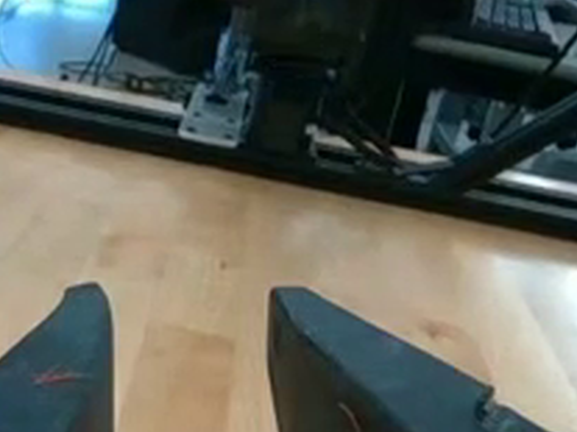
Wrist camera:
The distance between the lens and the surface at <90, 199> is 644 millimeters.
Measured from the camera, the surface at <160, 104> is 857 millimeters away.
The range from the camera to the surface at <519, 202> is 803 millimeters.
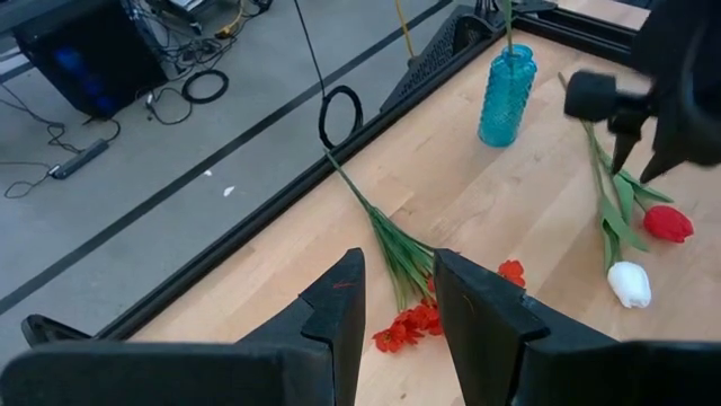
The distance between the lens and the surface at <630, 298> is 374 millimeters.
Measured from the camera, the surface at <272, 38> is 2508 millimeters away.
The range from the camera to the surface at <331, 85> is 2156 millimeters.
